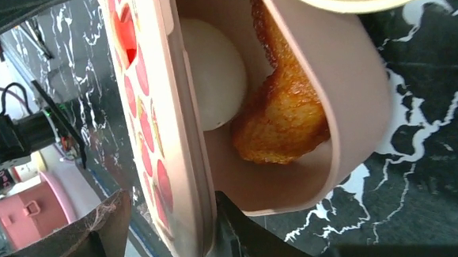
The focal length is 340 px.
- to reach the white egg at (215, 61) do the jaws go right? Return a boolean.
- True
- Does the TCP fall short of the white egg at (215, 61) after 100 mm along its heading? Return a boolean.
- False
